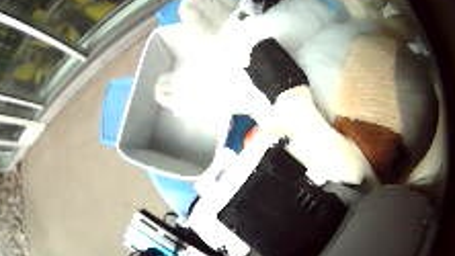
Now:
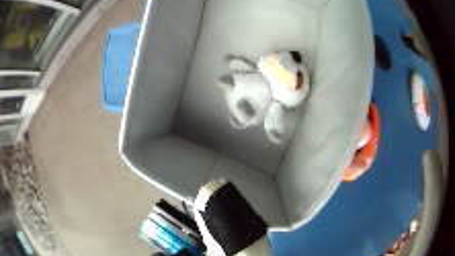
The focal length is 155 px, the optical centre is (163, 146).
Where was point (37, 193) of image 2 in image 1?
[22, 225]
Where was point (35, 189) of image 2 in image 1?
[20, 220]
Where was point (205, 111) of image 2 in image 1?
[168, 134]
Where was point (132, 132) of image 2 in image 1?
[124, 138]
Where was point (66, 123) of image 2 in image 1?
[61, 158]
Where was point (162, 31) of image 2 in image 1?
[143, 90]
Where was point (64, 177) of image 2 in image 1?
[52, 210]
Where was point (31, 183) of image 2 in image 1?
[17, 214]
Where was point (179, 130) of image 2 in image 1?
[153, 147]
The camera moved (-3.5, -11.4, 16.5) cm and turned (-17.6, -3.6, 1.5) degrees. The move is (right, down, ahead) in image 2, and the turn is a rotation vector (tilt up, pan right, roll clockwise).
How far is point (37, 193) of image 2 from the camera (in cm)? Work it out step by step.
Same point in image 1: (22, 225)
Lens distortion: too large to triangulate
Depth ≈ 340.2 cm
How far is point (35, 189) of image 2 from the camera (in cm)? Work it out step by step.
Same point in image 1: (20, 220)
Lens distortion: too large to triangulate
Depth ≈ 339.1 cm
